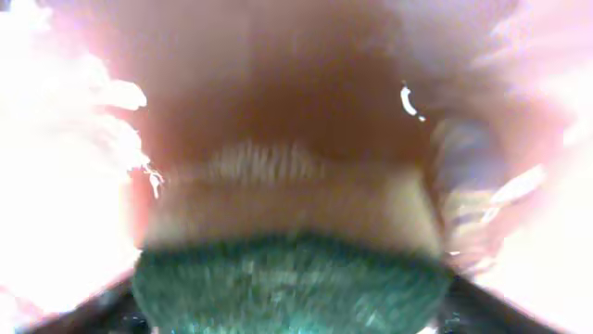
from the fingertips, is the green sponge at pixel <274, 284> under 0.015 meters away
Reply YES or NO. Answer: NO
